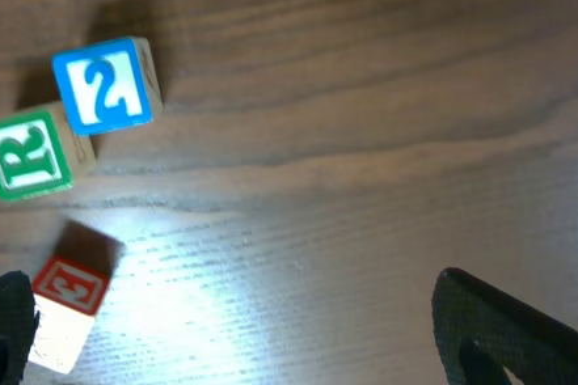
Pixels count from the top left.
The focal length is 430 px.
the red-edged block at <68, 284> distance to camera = 180 mm
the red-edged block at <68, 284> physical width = 28 mm
